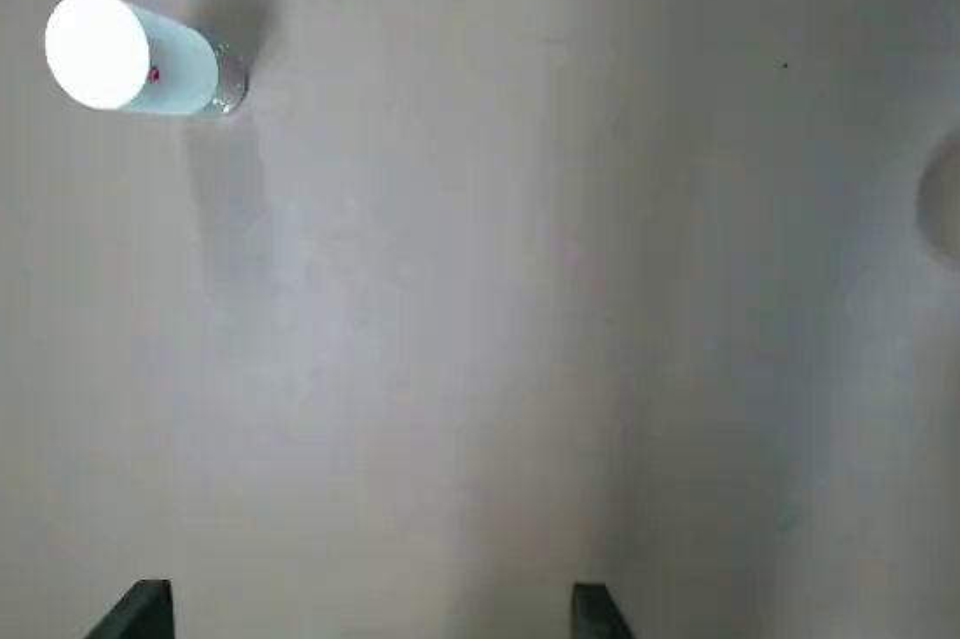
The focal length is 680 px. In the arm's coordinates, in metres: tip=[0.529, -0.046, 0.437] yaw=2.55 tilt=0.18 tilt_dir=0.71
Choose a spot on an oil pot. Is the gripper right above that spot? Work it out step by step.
Oil pot: at (131, 65)
Going straight down, the gripper lands at: (436, 279)
Error right in the image ≈ -0.162 m
Error up in the image ≈ 0.148 m
Image right, in the arm's axes = (cos(yaw), sin(yaw)) = (cos(2.55), sin(2.55)) = (-0.830, 0.558)
Image up, in the arm's axes = (-sin(yaw), cos(yaw)) = (-0.558, -0.830)
Move = error right × image right + error up × image up = -0.162 × (-0.830, 0.558) + 0.148 × (-0.558, -0.830) = (0.052, -0.213) m
Target = tip + move = (0.529, -0.046) + (0.052, -0.213) = (0.581, -0.259) m
Distance to move = √(0.052² + (-0.213)²) = 0.219 m
Lined up (within 0.02 m)? 0.219 ≥ 0.02, so no
